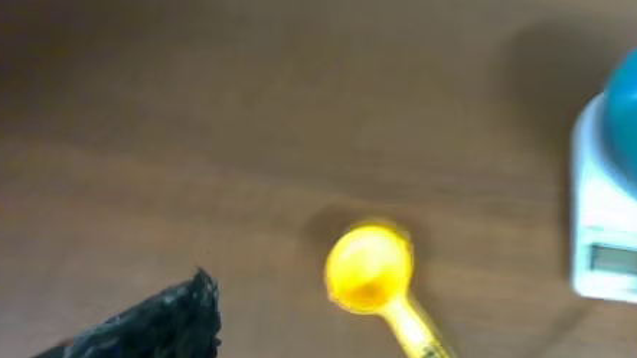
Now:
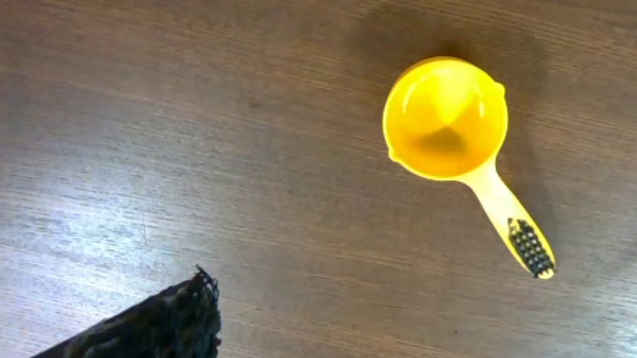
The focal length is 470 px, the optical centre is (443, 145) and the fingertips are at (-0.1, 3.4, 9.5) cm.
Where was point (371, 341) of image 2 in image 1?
out of view
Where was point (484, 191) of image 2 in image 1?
[398, 317]
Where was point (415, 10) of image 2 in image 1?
[347, 208]
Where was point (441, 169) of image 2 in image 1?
[365, 304]
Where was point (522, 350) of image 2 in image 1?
out of view
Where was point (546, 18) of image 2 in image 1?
[429, 209]
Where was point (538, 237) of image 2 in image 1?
[444, 357]
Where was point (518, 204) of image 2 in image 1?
[425, 329]
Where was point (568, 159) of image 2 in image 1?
[456, 298]
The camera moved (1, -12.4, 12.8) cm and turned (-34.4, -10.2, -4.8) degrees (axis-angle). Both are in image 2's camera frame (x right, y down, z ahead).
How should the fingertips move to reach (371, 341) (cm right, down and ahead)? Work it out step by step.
In image 1: out of view, so can't triangulate
Depth ≈ 30.6 cm
Right of the camera = (x - centre x) * depth / focal length = (371 - 443) * 30.6 / 470 = -4.7 cm
Down from the camera = (y - centre y) * depth / focal length = (341 - 145) * 30.6 / 470 = 12.8 cm
From the fingertips = (right, down, depth) - fingertips = (-4.7, 12.8, 30.6) - (-0.1, 3.4, 9.5) = (-4.6, 9.4, 21.1) cm
If I closed now, would that point be between the fingertips? no
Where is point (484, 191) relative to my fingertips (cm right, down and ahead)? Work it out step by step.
In image 1: (398, 317)
Lens distortion: small
Corrected for the turn = (398, 317) rotated by (34.4, 10.2, 4.8) degrees = (483, 24)
Parallax in y = 24 - 191 = -167 px
Pixels from centre = 24 - 145 = -121 px
Depth = (focal length * move down - pixels from centre * move ahead) / parallax = (470 * (-12.4) - (-121) * 12.8) / (-167) = (-5828 - (-1548.8)) / (-167) = -4279.2 / (-167) = 25.6 cm
Right of the camera = (x - centre x) * depth / focal length = (484 - 443) * 25.6 / 470 = 2.2 cm
Down from the camera = (y - centre y) * depth / focal length = (191 - 145) * 25.6 / 470 = 2.5 cm
From the fingertips = (right, down, depth) - fingertips = (2.2, 2.5, 25.6) - (-0.1, 3.4, 9.5) = (2.3, -0.9, 16.1) cm
If I closed now, would that point be between the fingertips? no
